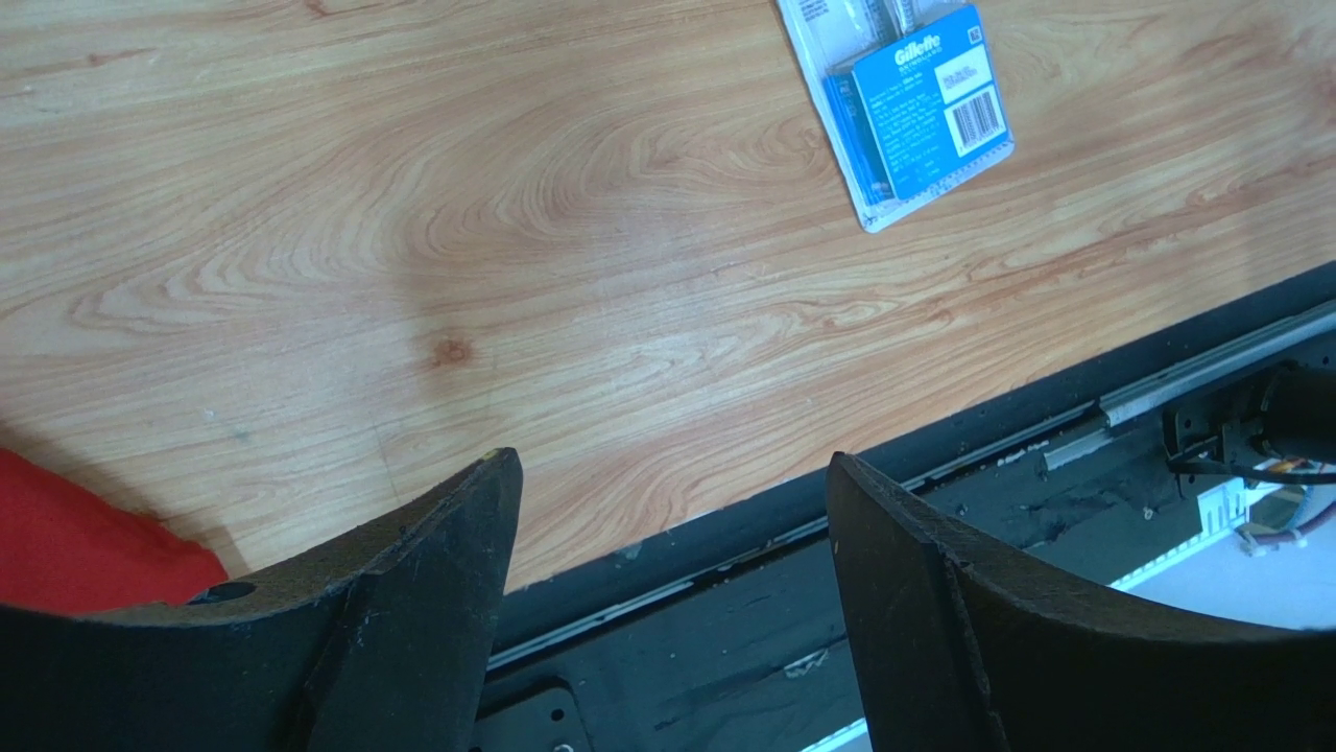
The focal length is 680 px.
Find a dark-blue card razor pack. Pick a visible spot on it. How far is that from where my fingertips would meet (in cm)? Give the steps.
Where the fingertips would meet: at (674, 469), depth ~ 14.9 cm
Dark-blue card razor pack: at (892, 55), depth ~ 31.7 cm
Forward = object depth - fingertip depth = 31.7 - 14.9 = 16.8 cm
Right of the fingertips ~ 10.2 cm
Down from the fingertips ~ -17.3 cm
Total distance = sqrt(forward**2 + right**2 + down**2) = sqrt(16.8**2 + 10.2**2 + (-17.3)**2) = 26.2 cm
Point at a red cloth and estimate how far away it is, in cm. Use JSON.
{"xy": [90, 557], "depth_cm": 23.7}
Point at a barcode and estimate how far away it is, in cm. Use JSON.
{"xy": [972, 118], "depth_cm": 33.9}
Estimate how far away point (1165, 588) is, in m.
0.465
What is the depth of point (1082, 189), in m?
0.394
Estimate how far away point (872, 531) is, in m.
0.114
